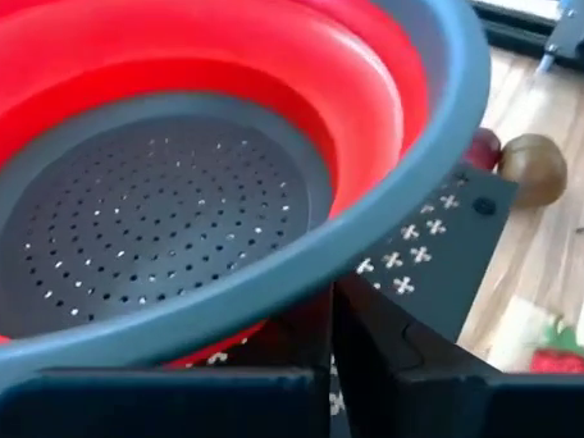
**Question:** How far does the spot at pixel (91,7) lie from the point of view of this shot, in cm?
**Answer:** 17.1 cm

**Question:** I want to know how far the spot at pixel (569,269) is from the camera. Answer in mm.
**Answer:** 317 mm

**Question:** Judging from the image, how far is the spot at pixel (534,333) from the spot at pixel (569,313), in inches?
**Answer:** 1.4 in

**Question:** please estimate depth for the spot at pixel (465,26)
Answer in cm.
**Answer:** 10.5 cm

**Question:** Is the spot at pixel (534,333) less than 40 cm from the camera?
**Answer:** yep

